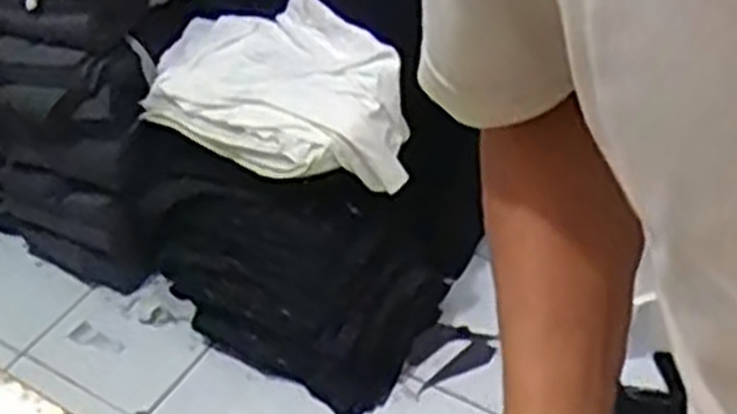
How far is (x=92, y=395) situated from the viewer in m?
1.718

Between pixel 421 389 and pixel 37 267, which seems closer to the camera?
pixel 421 389

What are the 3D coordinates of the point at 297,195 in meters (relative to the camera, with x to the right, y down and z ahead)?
(-0.110, -0.018, 1.570)

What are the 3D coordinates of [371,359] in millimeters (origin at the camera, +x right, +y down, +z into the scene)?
(5, 249, 1655)

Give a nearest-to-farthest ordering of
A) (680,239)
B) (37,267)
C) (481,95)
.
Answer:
1. (680,239)
2. (481,95)
3. (37,267)

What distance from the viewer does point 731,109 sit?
0.278 metres

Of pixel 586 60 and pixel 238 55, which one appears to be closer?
pixel 586 60

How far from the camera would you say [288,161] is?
1.510 metres

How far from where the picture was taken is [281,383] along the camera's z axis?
65.32 inches

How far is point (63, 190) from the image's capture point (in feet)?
6.047

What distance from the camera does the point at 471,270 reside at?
5.997 ft

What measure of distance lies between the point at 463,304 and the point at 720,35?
1542 mm

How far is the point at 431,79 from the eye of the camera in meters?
0.487

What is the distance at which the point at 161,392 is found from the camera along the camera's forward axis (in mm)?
1707

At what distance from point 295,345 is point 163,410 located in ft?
0.813

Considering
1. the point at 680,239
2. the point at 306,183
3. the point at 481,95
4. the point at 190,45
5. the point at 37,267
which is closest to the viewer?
the point at 680,239

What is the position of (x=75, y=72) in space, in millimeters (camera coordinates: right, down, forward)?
(-479, -220, 1648)

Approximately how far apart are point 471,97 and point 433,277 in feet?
4.241

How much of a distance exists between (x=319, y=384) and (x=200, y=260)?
0.933 feet

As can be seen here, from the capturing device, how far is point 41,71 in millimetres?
1658

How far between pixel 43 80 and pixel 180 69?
0.741 ft

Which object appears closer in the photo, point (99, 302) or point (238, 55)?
point (238, 55)

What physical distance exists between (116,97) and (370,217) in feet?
1.557
